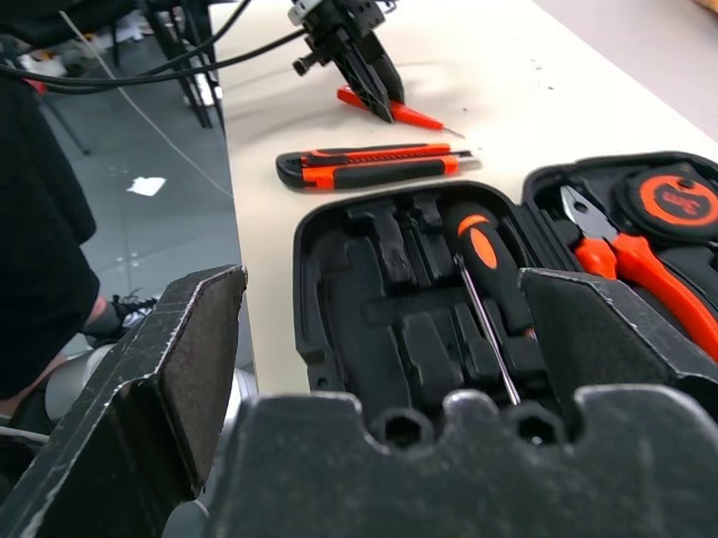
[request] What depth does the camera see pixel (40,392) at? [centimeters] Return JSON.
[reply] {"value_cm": 38.8}
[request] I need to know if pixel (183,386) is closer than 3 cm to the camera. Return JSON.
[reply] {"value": false}
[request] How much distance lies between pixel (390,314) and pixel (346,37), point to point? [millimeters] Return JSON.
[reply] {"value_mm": 226}
